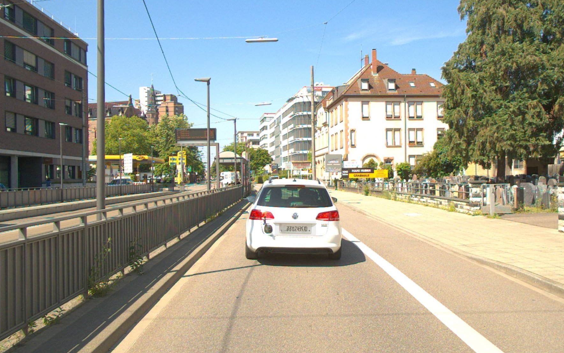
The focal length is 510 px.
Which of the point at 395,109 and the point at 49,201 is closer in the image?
the point at 49,201

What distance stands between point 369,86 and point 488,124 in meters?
42.6

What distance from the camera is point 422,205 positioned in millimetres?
23145

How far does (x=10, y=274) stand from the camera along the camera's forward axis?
4287mm

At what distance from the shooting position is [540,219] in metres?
14.8

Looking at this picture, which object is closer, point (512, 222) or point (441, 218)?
point (512, 222)

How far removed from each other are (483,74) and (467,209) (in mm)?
11406

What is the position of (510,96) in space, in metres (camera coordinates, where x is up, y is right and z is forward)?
(3.90, 11.72, 26.08)

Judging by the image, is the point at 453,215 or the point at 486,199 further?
the point at 486,199

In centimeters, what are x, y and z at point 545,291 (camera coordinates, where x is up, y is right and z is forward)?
(-149, 358, 691)

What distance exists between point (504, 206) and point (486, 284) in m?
12.2

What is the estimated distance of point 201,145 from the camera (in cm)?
2132

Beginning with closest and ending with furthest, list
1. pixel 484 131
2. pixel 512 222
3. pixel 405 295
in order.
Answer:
pixel 405 295, pixel 512 222, pixel 484 131

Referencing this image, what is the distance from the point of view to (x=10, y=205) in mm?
26261

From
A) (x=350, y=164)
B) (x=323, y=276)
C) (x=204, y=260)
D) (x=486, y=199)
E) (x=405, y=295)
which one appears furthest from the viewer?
(x=350, y=164)

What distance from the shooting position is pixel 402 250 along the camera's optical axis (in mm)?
10709

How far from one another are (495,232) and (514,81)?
16685 mm

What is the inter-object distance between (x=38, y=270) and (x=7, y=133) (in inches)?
1773

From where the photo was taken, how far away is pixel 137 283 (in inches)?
270

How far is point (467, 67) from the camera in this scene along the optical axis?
95.4ft

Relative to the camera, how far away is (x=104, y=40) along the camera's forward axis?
22.6 ft

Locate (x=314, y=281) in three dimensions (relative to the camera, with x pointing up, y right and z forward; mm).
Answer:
(-1486, 488, 7598)

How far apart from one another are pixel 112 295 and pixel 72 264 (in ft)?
2.60
